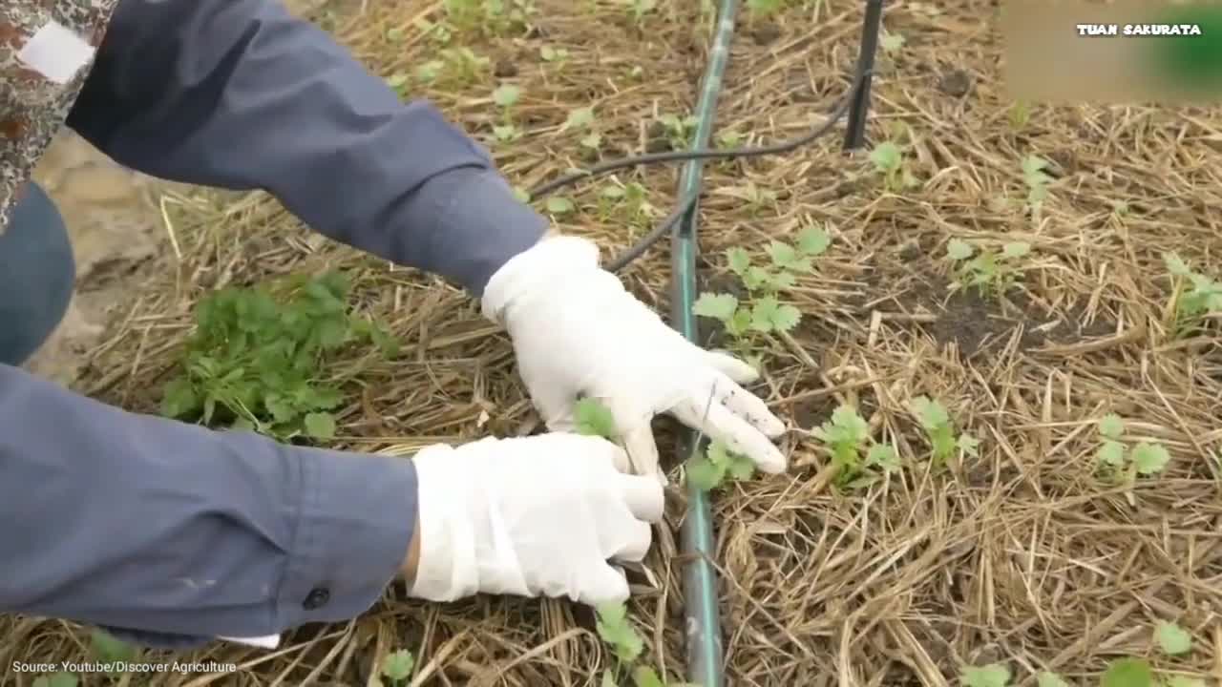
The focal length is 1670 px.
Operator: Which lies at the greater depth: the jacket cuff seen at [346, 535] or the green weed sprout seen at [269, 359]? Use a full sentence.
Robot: Comparing the jacket cuff seen at [346, 535] with the green weed sprout seen at [269, 359], the object at greater depth is the green weed sprout.
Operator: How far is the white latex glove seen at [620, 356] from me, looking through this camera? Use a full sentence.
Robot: From the lens, the white latex glove seen at [620, 356] is about 1021 mm away.
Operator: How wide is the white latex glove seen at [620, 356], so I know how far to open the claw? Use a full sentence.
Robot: Edge to edge, the white latex glove seen at [620, 356] spans 89 mm.
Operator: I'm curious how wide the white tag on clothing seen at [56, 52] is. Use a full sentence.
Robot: The width across the white tag on clothing seen at [56, 52] works out to 43 mm.
